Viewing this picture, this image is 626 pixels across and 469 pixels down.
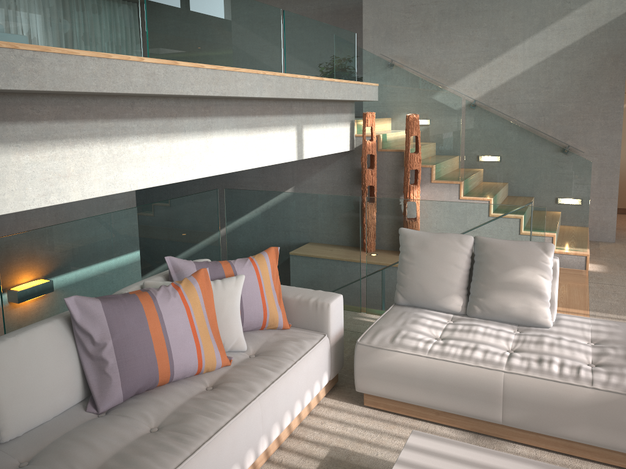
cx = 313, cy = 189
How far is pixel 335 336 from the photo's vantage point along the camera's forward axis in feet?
10.4

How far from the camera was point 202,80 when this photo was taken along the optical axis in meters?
3.39

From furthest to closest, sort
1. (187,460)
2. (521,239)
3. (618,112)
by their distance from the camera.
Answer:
(618,112), (521,239), (187,460)

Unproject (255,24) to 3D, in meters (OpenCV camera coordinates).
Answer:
(-0.46, -1.30, 4.27)

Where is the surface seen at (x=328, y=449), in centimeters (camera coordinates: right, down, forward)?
(8, 129, 268)

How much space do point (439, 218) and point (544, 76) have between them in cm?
368

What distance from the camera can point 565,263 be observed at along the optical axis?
18.5 ft

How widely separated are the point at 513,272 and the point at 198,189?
17.3 ft

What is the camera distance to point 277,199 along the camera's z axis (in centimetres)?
470

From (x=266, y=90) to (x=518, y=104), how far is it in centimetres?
414

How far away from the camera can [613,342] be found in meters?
2.93

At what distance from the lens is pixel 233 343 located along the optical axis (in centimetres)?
286

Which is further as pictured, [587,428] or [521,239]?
[521,239]

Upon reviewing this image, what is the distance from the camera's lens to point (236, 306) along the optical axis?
2921mm

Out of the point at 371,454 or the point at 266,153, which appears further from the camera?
the point at 266,153

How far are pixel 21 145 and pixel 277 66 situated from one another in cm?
243

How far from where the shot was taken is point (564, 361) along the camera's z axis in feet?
8.84

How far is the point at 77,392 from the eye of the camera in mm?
2392

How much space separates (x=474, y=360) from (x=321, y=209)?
206 cm

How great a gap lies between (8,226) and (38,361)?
2506 millimetres

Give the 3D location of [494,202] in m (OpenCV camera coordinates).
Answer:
(2.00, 0.15, 5.94)

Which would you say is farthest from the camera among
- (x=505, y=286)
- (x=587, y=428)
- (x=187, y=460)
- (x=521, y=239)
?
(x=521, y=239)

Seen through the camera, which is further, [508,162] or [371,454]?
[508,162]
